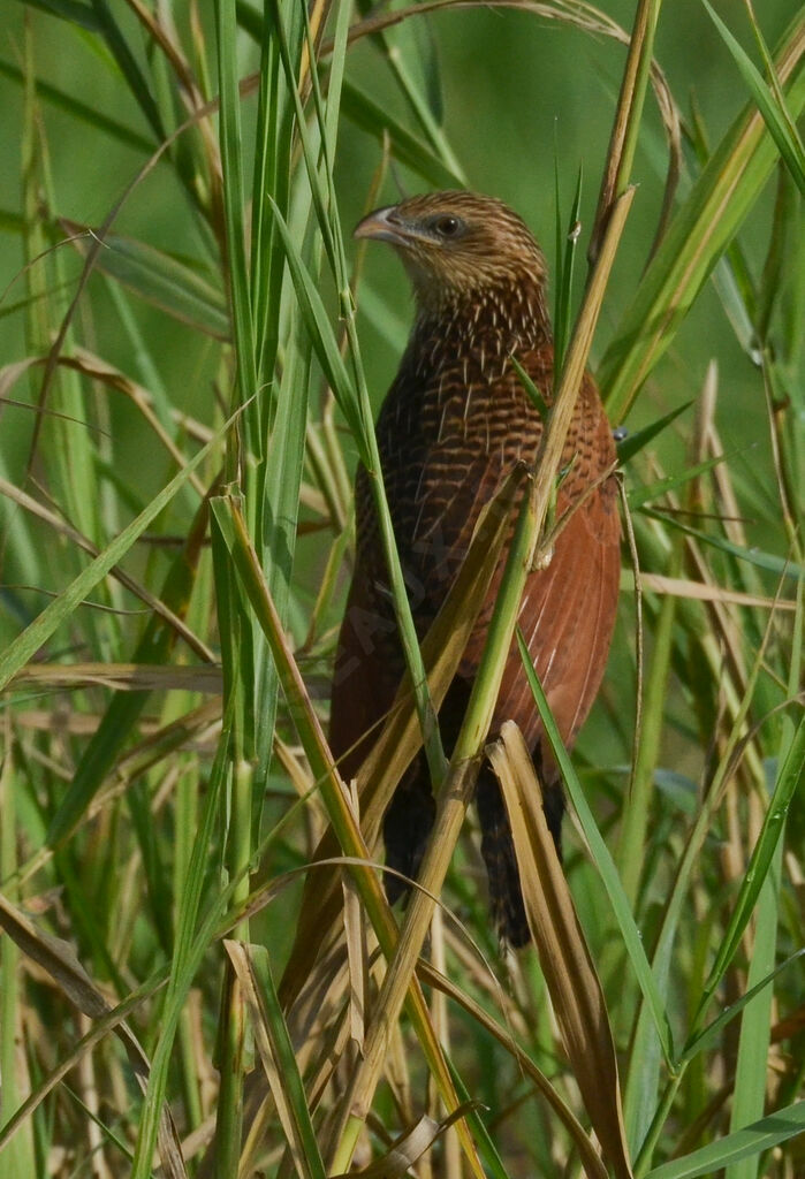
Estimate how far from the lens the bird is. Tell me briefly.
I'd say 74.8 centimeters.
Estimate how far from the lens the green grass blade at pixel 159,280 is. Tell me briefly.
I'd say 77.6 centimeters.
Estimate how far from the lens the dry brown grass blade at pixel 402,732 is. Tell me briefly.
I'd say 62.0 centimeters.
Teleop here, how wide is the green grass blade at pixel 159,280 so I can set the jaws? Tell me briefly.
My estimate is 1.8 centimeters.
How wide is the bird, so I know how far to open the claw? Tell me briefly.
Just about 8.4 centimeters.
